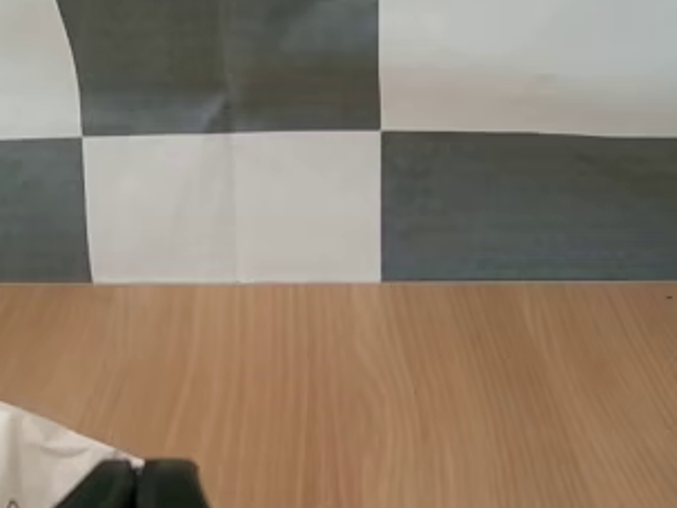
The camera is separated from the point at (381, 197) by 17.8 inches.
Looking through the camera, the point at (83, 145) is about 17.3 inches away.
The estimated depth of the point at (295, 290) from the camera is 18.0 inches.
